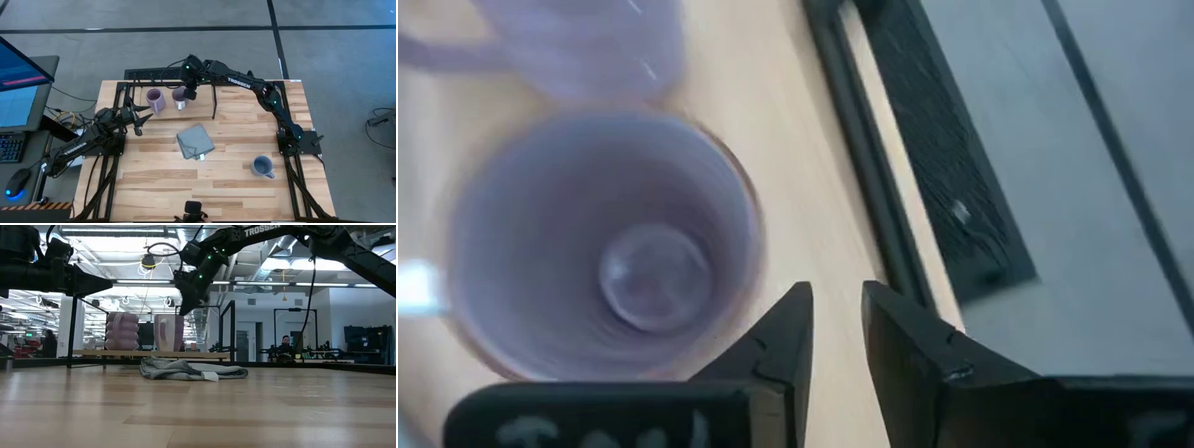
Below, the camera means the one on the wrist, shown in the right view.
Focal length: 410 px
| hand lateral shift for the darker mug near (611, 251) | Left: 106mm. |
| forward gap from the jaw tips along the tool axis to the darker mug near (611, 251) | 91mm. |
